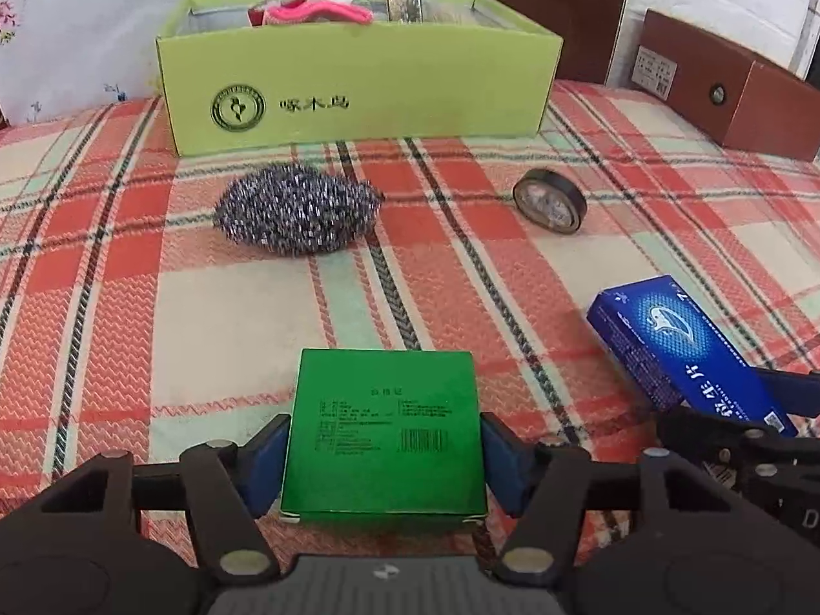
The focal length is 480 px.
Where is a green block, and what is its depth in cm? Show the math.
Pixel: (386, 435)
Endpoints: (290, 436), (479, 439)
Apparent size = √((479 − 290)² + (439 − 436)²) = 189 px
True size ≈ 5.7 cm
Depth = focal length × true size ÷ apparent size = 480 × 5.7 ÷ 189 = 14.5 cm
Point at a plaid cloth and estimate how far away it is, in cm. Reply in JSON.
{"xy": [63, 304], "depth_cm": 20.7}
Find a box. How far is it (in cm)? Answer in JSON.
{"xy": [651, 324], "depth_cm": 19.4}
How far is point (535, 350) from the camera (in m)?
0.212
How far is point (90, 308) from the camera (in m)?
0.207
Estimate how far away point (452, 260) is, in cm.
25.0
